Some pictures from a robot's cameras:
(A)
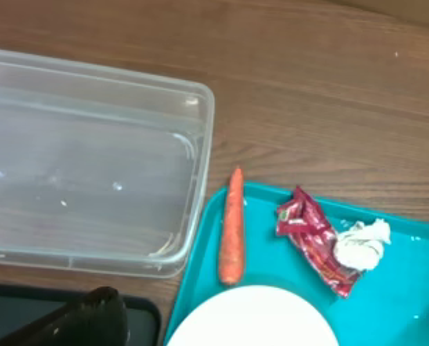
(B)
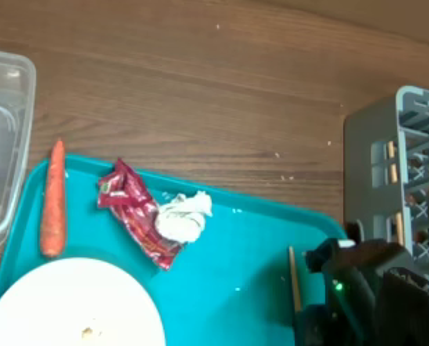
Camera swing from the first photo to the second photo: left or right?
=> Right.
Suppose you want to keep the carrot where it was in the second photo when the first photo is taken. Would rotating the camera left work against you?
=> Yes.
